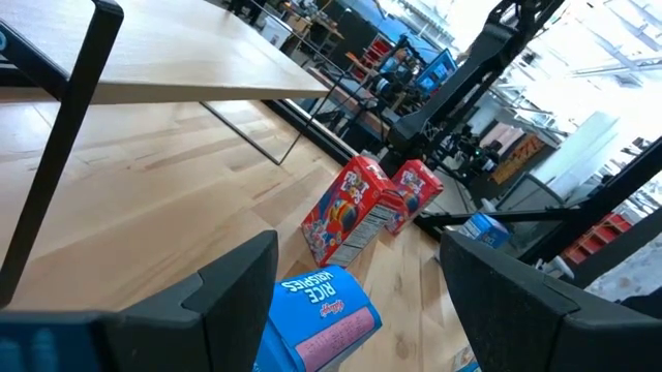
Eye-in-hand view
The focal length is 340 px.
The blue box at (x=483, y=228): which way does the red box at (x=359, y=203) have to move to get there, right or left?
right

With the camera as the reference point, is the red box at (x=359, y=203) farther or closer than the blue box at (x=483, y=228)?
closer

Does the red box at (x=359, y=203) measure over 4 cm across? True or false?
True

